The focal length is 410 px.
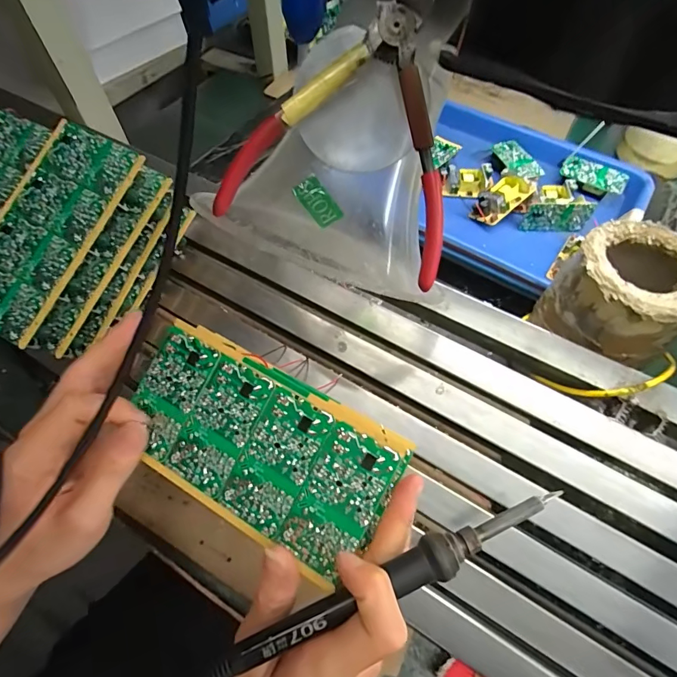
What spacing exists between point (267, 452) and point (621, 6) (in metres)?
0.248

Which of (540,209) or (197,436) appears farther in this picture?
(540,209)

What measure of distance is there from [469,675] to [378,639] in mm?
152

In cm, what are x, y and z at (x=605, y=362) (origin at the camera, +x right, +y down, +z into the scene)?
(19.5, 1.8, 30.1)

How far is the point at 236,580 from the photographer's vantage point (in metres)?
0.327

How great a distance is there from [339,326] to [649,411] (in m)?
0.231

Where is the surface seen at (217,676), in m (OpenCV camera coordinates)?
(-0.056, 0.155, 0.190)

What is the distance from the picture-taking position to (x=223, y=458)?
0.788 feet

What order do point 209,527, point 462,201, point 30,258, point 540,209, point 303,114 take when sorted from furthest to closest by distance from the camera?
point 462,201 → point 540,209 → point 209,527 → point 30,258 → point 303,114

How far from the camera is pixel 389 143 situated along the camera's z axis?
0.737ft

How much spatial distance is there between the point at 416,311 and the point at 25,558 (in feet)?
0.976

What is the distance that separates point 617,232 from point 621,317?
7.4 centimetres

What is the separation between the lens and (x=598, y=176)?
0.524m

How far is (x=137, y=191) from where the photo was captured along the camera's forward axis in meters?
0.328

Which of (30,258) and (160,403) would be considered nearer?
(160,403)

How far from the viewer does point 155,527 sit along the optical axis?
345 millimetres

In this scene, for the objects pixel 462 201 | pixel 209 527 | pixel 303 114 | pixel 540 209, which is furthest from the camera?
pixel 462 201

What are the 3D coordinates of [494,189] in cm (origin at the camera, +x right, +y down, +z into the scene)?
(19.1, -18.2, 50.3)

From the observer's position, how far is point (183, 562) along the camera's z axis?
334 millimetres

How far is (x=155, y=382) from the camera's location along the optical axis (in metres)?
0.258

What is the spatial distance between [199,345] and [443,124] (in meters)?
0.506

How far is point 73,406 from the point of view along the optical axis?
0.229m

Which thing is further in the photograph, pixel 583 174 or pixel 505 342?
pixel 583 174
